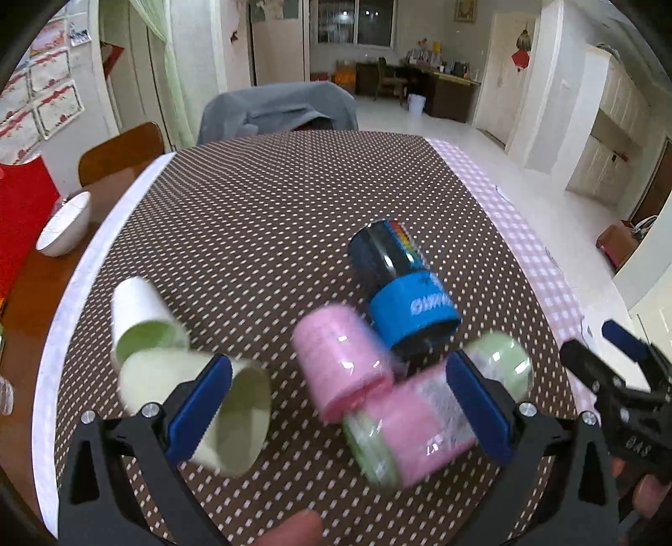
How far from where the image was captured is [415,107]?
283.9 cm

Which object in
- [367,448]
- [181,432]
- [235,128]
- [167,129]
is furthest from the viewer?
[167,129]

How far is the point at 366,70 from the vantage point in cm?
311.1

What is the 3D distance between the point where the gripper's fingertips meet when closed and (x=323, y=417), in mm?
49

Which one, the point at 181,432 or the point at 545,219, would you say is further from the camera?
the point at 545,219

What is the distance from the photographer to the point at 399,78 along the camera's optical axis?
3.119m

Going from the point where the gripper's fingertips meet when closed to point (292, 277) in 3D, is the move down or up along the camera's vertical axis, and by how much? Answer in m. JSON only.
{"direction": "up", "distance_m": 0.039}

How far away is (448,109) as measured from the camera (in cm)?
283.4

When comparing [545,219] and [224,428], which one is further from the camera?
[545,219]

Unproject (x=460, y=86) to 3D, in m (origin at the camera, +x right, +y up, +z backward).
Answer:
(1.711, 2.729, -2.517)

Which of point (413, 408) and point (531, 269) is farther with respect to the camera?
point (531, 269)

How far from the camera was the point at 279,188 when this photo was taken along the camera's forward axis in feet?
1.164

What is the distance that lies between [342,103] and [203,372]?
31.89 inches

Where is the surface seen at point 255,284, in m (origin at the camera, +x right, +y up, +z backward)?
(-0.083, -0.002, -0.252)

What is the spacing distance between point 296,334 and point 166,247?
0.788 feet

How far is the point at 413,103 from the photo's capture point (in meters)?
2.799

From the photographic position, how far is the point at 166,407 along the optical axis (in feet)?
0.214

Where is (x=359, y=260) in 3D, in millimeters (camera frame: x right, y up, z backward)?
(18, 19, -216)

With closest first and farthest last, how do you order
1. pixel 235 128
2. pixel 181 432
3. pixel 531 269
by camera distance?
pixel 181 432 < pixel 531 269 < pixel 235 128

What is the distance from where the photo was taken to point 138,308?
0.161m

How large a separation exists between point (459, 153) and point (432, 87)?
340.3cm

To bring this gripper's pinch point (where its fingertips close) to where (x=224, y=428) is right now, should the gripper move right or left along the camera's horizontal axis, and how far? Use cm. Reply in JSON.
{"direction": "left", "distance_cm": 8.0}

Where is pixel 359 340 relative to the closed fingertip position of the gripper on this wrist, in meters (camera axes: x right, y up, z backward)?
(0.014, -0.003, -0.032)

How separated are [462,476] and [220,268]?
30.6 centimetres

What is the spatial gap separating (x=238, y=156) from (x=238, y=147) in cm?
5.5

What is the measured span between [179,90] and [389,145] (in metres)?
1.978

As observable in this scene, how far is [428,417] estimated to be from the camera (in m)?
0.120
